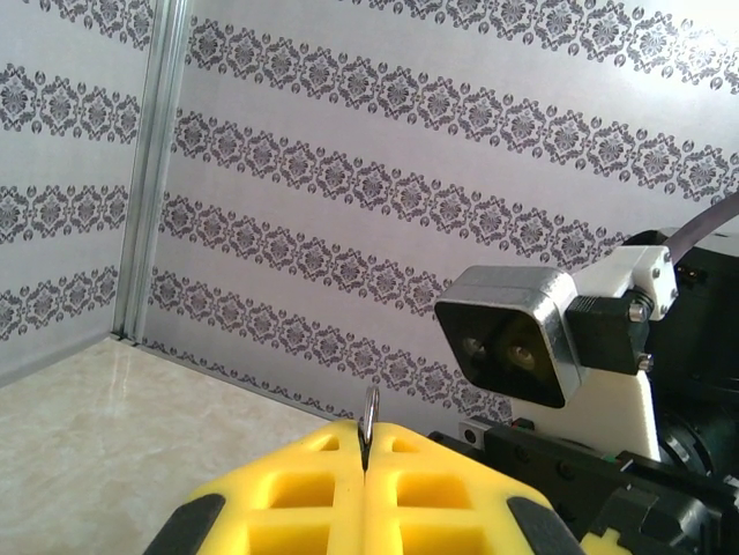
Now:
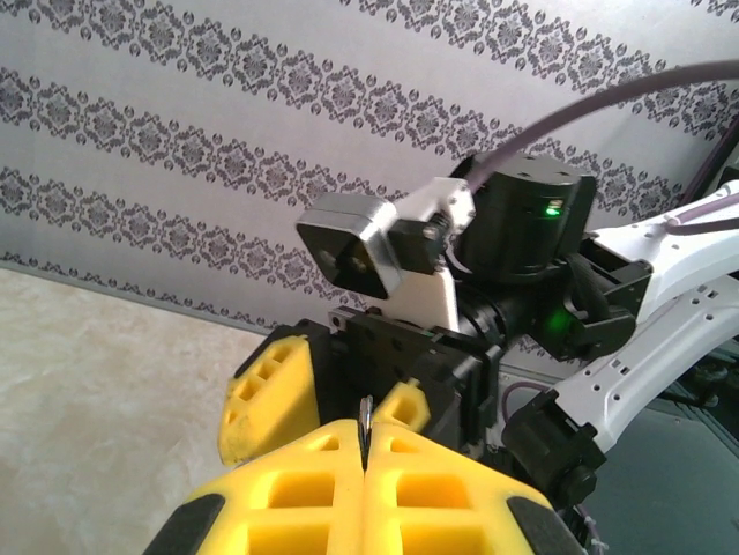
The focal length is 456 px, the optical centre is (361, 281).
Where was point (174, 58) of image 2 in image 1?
[306, 183]
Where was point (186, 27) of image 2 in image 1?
[318, 158]
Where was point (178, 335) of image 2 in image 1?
[287, 426]
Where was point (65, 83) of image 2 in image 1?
[220, 205]
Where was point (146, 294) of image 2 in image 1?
[261, 386]
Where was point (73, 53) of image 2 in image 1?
[229, 182]
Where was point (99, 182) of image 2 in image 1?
[235, 284]
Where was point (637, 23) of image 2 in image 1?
out of view
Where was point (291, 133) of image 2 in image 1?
[401, 243]
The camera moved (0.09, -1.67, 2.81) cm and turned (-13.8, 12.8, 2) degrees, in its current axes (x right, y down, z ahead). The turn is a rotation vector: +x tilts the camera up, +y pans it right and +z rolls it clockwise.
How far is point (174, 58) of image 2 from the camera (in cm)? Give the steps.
Match in image 1: (306, 183)
Lens distortion: small
Without the rotation = (306, 183) rotated by (13.8, -12.8, -2) degrees = (181, 53)
Parallax in x = 181 - 174 = 7 px, too small to triangulate
Estimated depth: about 57.8 cm
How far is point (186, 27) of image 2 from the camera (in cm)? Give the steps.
Match in image 1: (318, 158)
Lens distortion: small
Without the rotation = (318, 158) rotated by (13.8, -12.8, -2) degrees = (193, 22)
Parallax in x = 193 - 186 = 7 px, too small to triangulate
Estimated depth: about 56.3 cm
